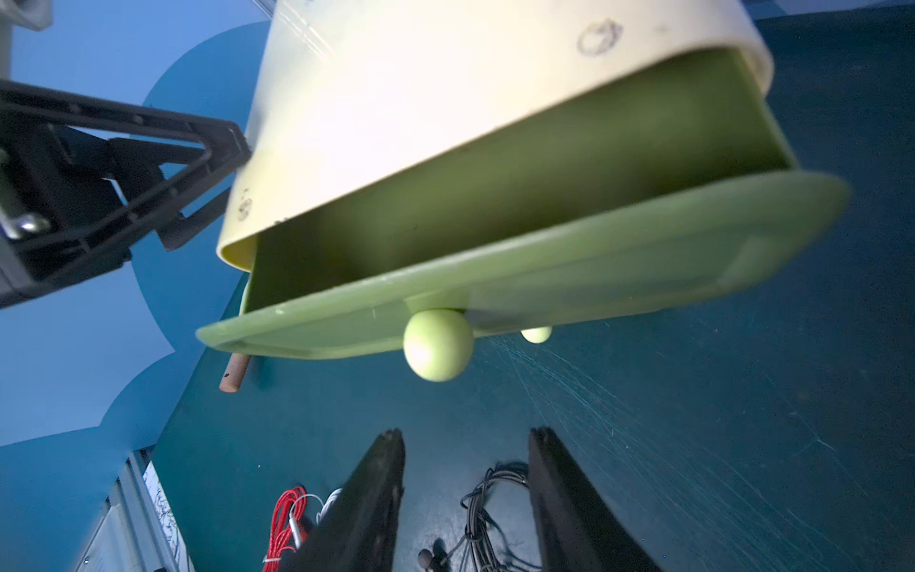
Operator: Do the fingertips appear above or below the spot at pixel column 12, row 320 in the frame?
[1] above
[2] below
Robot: 2
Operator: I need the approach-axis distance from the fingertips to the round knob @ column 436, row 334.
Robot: 1.4 centimetres.
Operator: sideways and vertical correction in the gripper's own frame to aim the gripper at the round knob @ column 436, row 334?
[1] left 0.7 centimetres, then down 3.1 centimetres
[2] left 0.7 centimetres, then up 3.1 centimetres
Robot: 2
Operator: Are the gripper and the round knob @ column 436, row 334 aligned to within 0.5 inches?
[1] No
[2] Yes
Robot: 1
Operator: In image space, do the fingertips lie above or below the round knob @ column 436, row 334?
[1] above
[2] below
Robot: 2
